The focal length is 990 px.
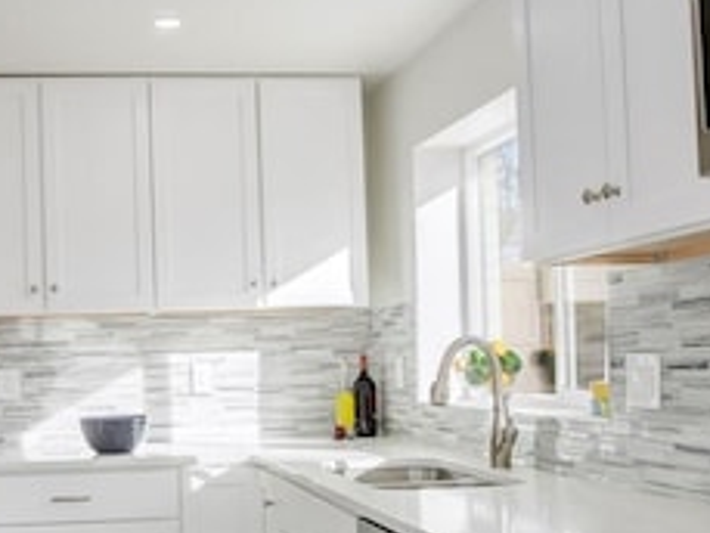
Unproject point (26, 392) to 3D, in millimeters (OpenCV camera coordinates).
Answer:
(-1345, 510, 3862)

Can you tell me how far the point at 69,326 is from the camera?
3919mm

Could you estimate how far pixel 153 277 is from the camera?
376 cm

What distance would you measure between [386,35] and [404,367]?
1219mm

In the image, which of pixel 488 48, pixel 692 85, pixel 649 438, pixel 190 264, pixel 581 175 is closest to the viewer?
pixel 692 85

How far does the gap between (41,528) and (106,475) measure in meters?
0.30

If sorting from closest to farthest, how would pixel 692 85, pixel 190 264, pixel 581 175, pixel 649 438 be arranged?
pixel 692 85
pixel 581 175
pixel 649 438
pixel 190 264

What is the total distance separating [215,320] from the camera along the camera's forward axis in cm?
409

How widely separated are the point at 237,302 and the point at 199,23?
3.51 feet

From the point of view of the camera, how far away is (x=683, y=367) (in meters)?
2.26

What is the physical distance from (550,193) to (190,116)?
206cm

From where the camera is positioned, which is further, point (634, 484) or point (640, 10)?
point (634, 484)

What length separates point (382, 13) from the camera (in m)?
3.38

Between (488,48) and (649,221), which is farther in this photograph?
(488,48)

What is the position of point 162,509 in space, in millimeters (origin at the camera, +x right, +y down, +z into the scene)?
(-693, 880, 3452)

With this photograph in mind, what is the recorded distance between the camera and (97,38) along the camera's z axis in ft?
11.1

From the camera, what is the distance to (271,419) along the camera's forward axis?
4.12m

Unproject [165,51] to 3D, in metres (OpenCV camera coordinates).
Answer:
(-0.69, -0.77, 3.58)

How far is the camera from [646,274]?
243 cm

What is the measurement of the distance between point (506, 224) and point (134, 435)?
152 cm

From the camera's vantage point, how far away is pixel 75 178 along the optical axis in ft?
12.1

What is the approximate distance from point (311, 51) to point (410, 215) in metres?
0.70

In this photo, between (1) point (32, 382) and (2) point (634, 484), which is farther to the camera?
(1) point (32, 382)
